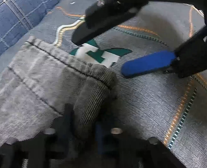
Q: So how far away from us is the spot at x=111, y=100 in this picture?
A: 0.152 m
Q: How far back from the lens is the grey bedspread at x=159, y=98?
A: 0.144 m
Q: How far off is the grey bedspread at x=159, y=98 from the spot at x=152, y=38?
A: 0.093 m
Q: Does the spot at x=123, y=89 fall at a range of less than 0.07 m from the camera? (yes/no)
A: no
Q: Judging from the image, how far is the spot at x=123, y=89 from the spot at x=161, y=16?
A: 0.156 m
Q: Could you check which is nearer to the camera, the spot at x=152, y=38 or the spot at x=160, y=5?
A: the spot at x=152, y=38
Q: Work out how far the spot at x=4, y=66 is from the camera's viewpoint.
A: 0.218 m
